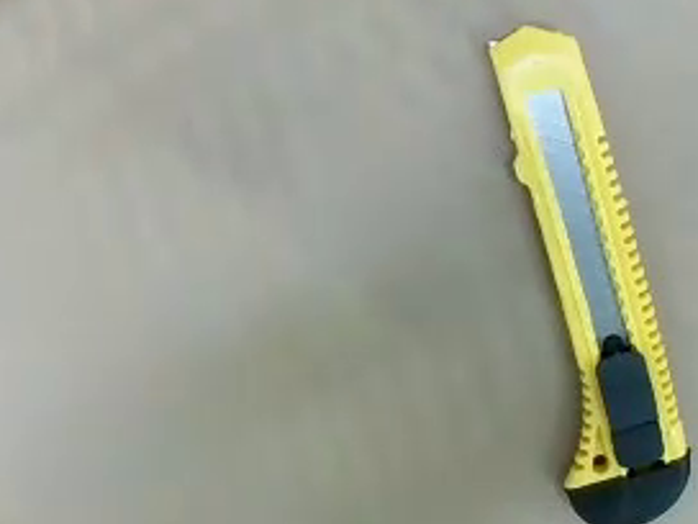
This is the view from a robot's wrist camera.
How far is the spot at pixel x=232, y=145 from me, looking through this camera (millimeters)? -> The spot at pixel x=232, y=145 sits about 247 mm away.
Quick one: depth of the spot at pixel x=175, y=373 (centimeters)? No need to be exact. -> Close to 27 cm.
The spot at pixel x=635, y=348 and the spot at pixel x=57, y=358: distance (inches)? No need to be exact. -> Around 7 in.
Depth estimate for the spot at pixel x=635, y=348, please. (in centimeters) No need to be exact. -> Roughly 24 cm.
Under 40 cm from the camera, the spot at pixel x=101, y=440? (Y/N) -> Y
